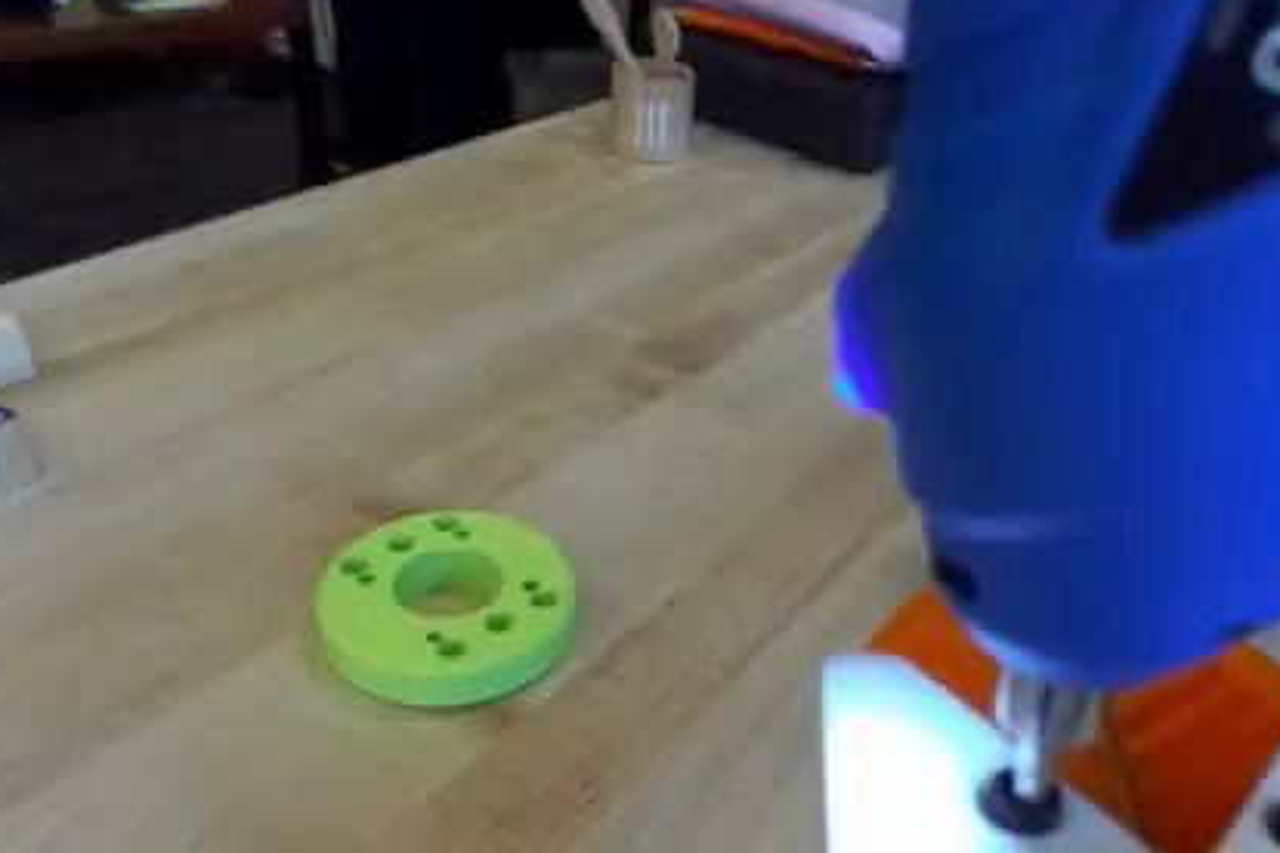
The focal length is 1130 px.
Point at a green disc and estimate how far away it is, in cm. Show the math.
Pixel: (446, 594)
Edges: (316, 610), (573, 610)
Apparent size = 573 − 316 = 257 px
Physical size ≈ 8.5 cm
Depth = focal length × physical size ÷ apparent size = 1130 × 8.5 ÷ 257 = 37.4 cm
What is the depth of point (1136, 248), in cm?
10.0
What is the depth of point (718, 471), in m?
0.503
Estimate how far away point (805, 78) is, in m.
0.799
